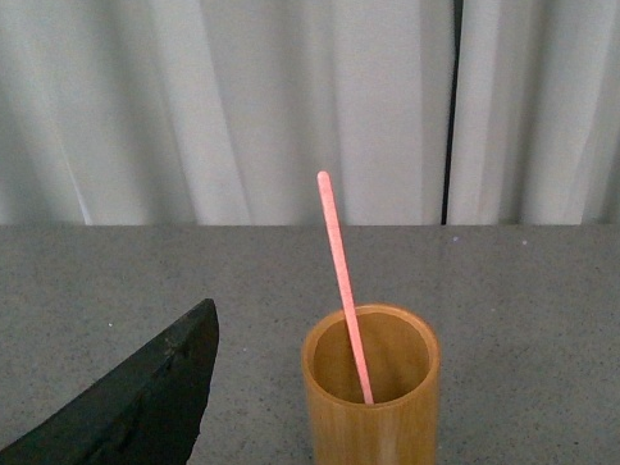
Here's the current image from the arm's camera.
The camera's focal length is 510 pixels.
The holder at x=370, y=424: offset from the fingertips, in the hand frame? (in centimeters) No need to be exact. Answer in a sentence.
=> It needs 1cm left, 16cm down and 9cm forward.
